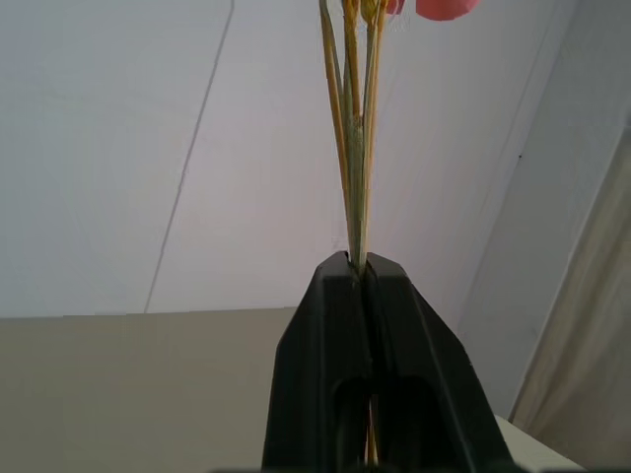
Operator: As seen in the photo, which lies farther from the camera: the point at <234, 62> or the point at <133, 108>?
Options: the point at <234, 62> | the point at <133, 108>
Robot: the point at <234, 62>
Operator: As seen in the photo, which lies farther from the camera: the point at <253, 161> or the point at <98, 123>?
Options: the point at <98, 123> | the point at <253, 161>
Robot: the point at <253, 161>
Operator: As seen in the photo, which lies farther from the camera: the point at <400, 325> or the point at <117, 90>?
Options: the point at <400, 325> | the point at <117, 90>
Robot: the point at <117, 90>
